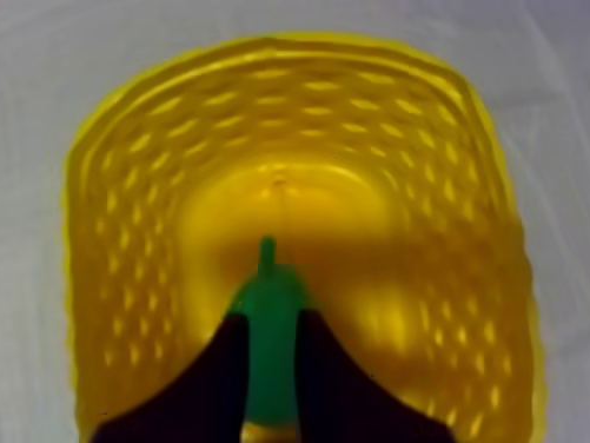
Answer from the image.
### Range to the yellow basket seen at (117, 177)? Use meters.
0.203 meters

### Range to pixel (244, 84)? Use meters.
0.210 meters

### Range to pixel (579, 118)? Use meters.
0.301 meters

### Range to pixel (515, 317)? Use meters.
0.173 meters

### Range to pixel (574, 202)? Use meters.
0.283 meters

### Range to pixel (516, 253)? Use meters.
0.173 meters

